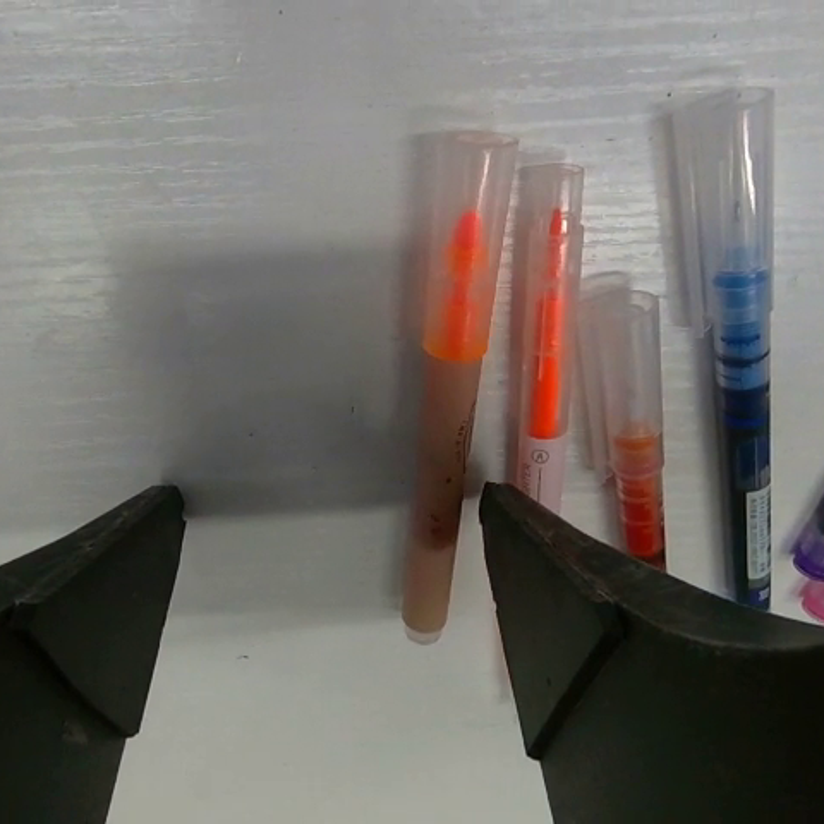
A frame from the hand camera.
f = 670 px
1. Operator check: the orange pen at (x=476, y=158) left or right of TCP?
The orange pen at (x=476, y=158) is positioned to the gripper's right.
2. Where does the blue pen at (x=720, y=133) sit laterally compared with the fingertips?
The sideways correction needed to align the end effector with the blue pen at (x=720, y=133) is 6.8 cm right.
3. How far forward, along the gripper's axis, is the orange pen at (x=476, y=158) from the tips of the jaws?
The approach-axis offset between the TCP and the orange pen at (x=476, y=158) is 2.5 cm.
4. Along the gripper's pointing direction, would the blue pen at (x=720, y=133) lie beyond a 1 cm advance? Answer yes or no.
Yes.
